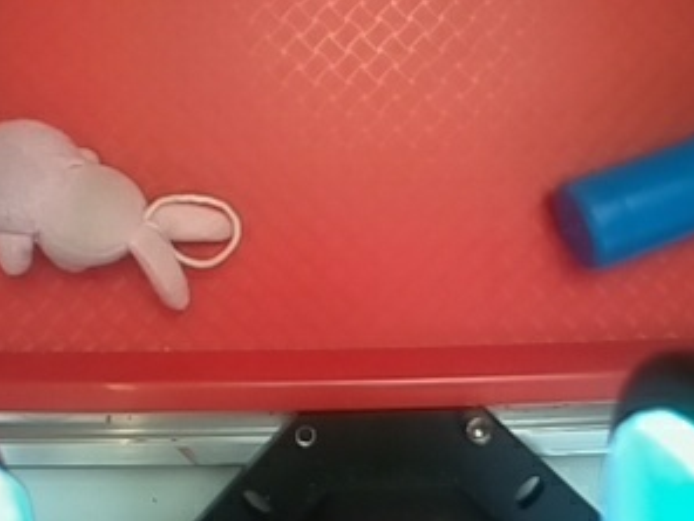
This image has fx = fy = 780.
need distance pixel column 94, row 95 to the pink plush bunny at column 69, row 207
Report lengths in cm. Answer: 4.5 centimeters
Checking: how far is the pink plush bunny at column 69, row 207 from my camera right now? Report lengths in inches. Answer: 10.0 inches
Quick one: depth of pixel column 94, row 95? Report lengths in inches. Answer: 10.7 inches
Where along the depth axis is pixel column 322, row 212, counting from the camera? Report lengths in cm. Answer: 27.7 centimeters
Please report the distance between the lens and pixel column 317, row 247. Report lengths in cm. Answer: 27.7 centimeters
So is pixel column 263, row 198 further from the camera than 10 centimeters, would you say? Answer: yep
